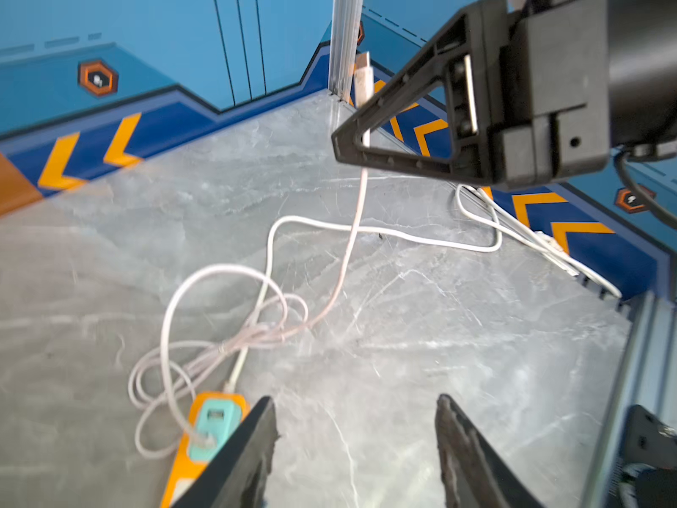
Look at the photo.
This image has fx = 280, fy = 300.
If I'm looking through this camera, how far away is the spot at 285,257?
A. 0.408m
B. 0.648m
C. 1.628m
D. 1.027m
A.

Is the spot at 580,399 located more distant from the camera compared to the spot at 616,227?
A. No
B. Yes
A.

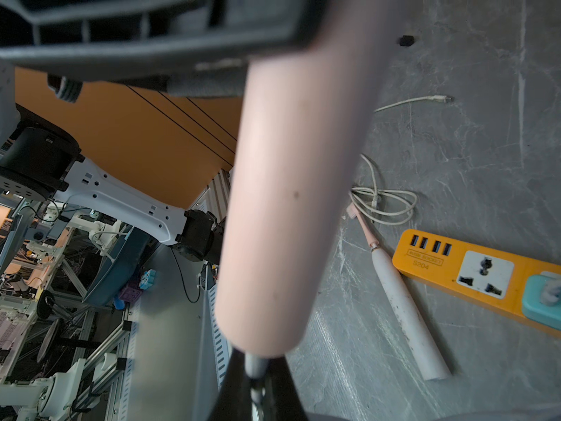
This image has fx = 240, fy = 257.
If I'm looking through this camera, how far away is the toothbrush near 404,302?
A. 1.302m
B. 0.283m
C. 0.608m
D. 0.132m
B.

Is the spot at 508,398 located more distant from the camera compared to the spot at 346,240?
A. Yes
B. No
B.

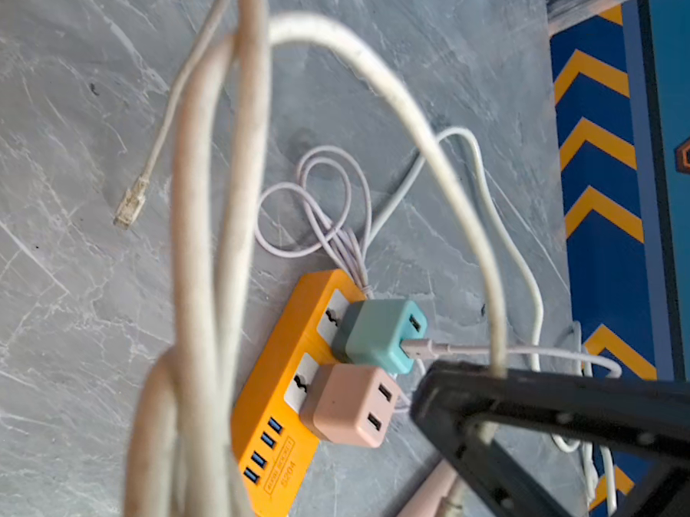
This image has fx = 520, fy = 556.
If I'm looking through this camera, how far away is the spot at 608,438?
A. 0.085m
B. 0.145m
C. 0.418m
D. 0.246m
B.

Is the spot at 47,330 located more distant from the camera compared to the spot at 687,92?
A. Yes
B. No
B.

